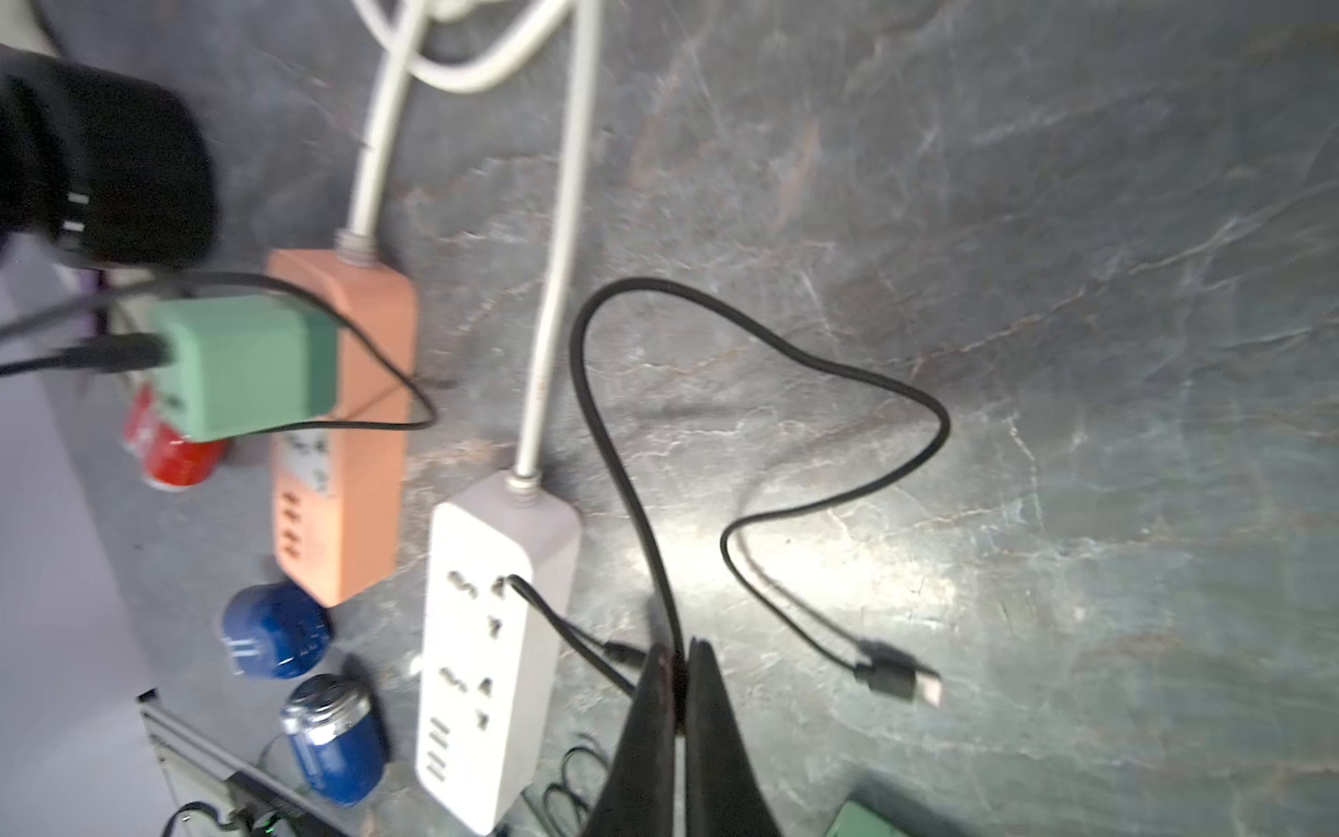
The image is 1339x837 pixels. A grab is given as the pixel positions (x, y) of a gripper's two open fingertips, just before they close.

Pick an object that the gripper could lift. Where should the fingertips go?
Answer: [[810, 402], [847, 310]]

